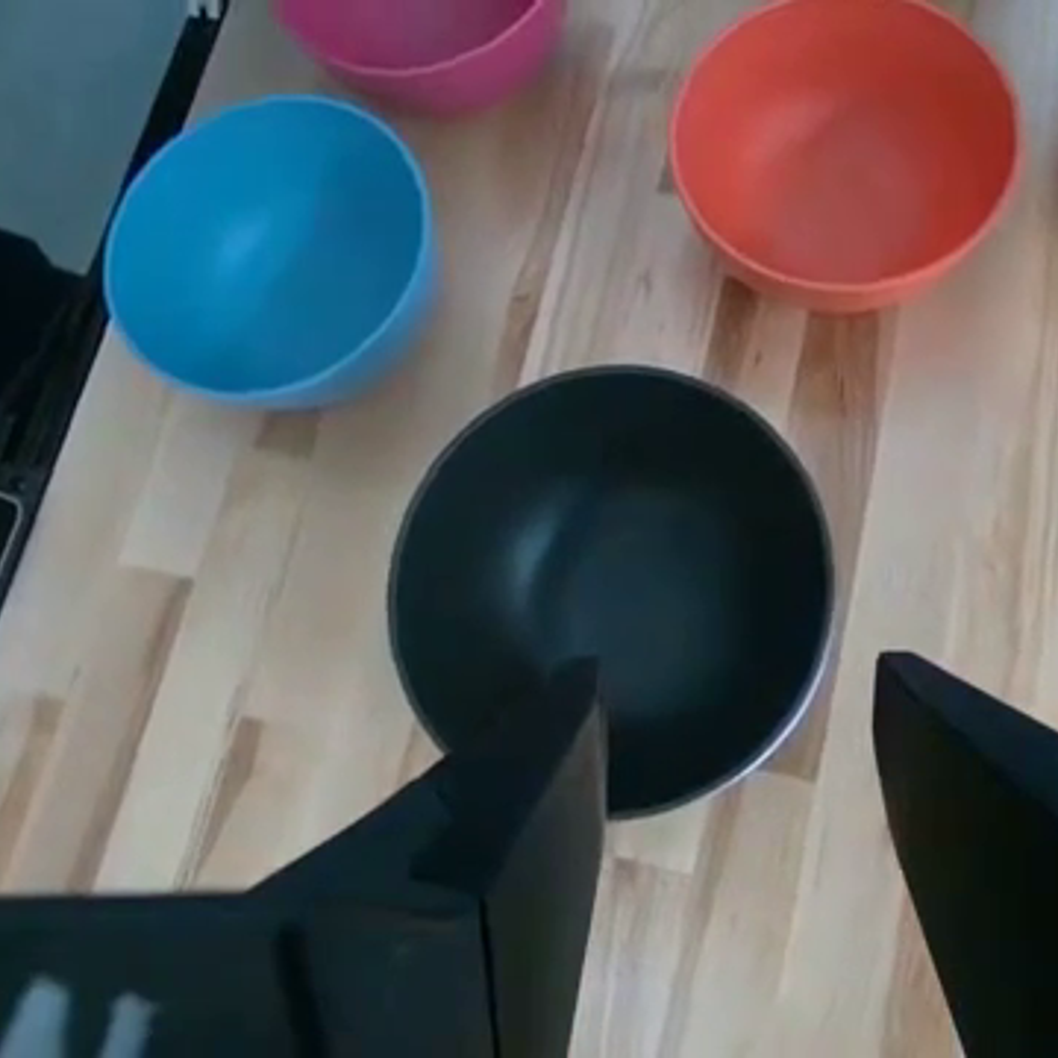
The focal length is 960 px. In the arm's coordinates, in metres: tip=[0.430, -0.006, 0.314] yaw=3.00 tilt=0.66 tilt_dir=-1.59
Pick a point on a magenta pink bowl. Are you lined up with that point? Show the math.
Magenta pink bowl: at (451, 69)
Spot straight below the gripper: (755, 789)
Gap right in the picture ≈ -0.130 m
Gap up in the picture ≈ 0.314 m
Picture right, in the arm's axes = (cos(yaw), sin(yaw)) = (cos(3.00), sin(3.00)) = (-0.990, 0.141)
Picture up, in the arm's axes = (-sin(yaw), cos(yaw)) = (-0.141, -0.990)
Move = gap right × picture right + gap up × picture up = -0.130 × (-0.990, 0.141) + 0.314 × (-0.141, -0.990) = (0.084, -0.329) m
Target = tip + move = (0.430, -0.006) + (0.084, -0.329) = (0.514, -0.335) m
Distance to move = √(0.084² + (-0.329)²) = 0.340 m
Lined up (within 0.02 m)? 0.340 ≥ 0.02, so no
